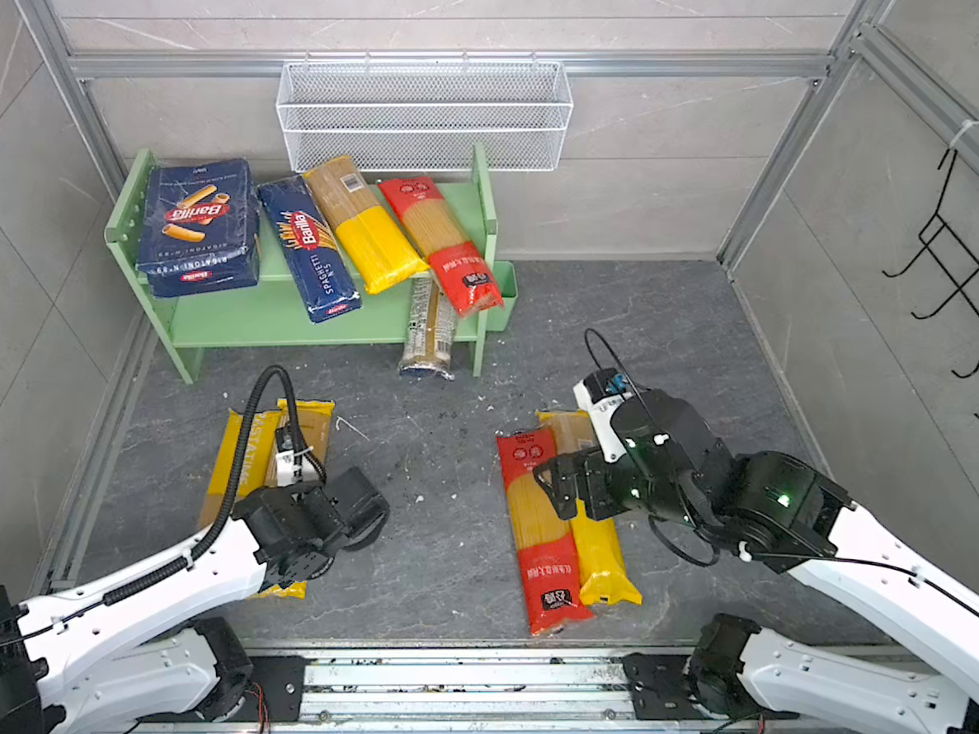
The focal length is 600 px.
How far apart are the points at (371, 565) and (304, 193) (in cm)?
54.5
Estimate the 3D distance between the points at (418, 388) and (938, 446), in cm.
72.7
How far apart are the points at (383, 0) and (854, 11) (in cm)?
68.6
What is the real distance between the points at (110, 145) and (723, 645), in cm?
114.9
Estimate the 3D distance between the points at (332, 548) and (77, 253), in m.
0.695
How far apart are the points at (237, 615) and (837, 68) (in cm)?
119.5
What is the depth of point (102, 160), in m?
1.045
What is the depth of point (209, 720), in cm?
66.0
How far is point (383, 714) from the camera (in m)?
0.743
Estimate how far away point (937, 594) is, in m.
0.429
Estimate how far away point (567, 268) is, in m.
1.213
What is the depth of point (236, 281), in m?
0.800
